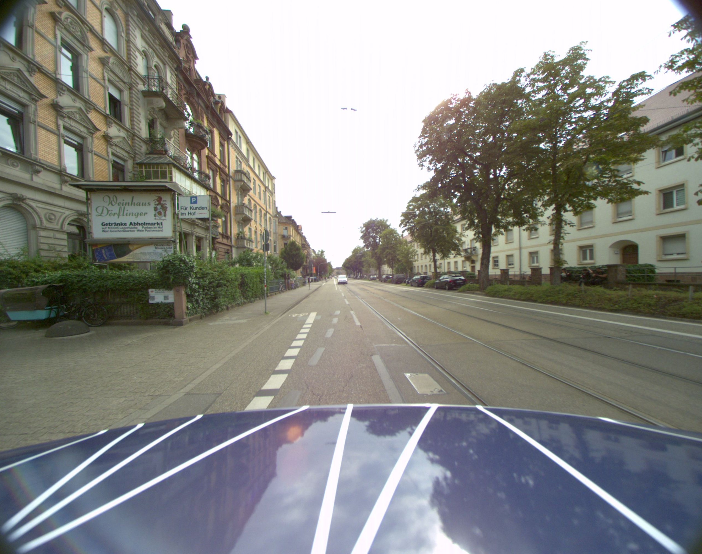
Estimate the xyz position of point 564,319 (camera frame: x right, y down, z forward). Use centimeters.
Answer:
(717, 143, 841)

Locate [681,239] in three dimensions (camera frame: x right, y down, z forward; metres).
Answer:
(20.21, -2.29, 15.37)

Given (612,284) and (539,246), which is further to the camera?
(539,246)

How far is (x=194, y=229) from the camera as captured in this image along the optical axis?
1606cm

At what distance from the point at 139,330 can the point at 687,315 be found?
53.5 feet

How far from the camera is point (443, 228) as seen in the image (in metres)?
25.3

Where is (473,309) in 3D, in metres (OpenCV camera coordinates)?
(5.55, 1.46, 11.37)

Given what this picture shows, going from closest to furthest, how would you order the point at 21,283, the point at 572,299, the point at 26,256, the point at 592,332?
the point at 592,332
the point at 21,283
the point at 26,256
the point at 572,299

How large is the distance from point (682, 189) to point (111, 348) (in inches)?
1119

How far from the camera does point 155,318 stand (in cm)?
794

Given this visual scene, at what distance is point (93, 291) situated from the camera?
7.63 meters

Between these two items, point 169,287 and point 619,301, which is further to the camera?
point 619,301

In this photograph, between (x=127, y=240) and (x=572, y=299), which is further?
(x=572, y=299)

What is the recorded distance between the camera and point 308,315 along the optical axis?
10801 millimetres

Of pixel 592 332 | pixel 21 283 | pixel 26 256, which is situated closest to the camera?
pixel 592 332

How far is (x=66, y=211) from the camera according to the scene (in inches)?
407

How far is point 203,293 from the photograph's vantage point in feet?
31.5

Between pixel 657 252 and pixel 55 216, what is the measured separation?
107 ft

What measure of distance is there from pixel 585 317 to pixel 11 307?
1770 centimetres

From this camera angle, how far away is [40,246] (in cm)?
941

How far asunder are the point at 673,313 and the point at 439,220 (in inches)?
800

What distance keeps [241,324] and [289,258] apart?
1635 inches

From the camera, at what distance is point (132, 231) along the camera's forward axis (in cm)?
809
